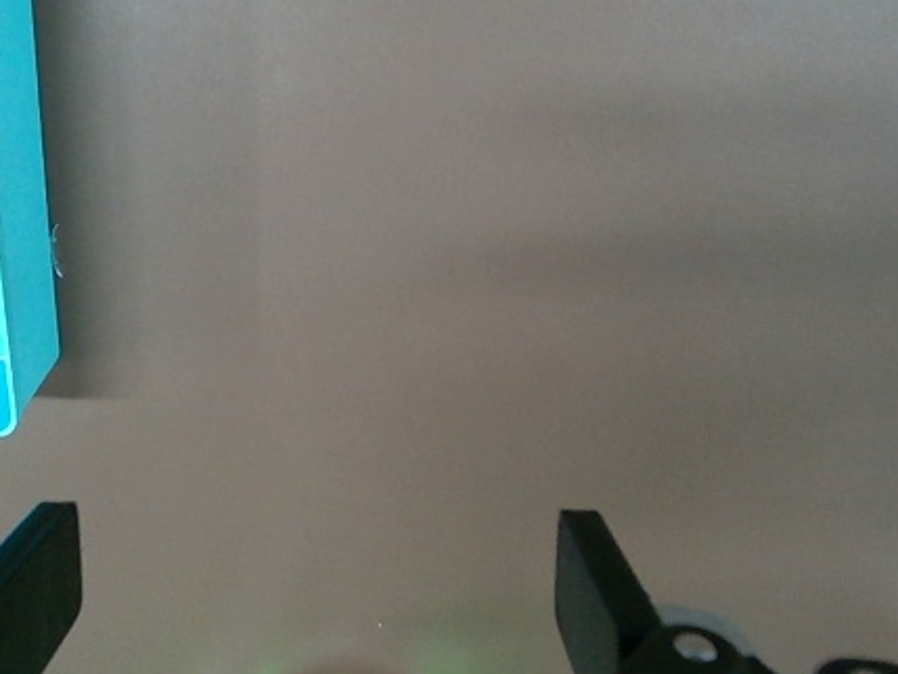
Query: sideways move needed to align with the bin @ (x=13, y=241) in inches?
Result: Left: 8.9 inches
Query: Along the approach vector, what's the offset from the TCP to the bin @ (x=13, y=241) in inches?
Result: 14.6 inches
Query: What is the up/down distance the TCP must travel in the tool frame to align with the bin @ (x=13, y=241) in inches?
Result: Up: 1.4 inches
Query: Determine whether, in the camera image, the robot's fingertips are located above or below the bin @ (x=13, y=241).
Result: Below
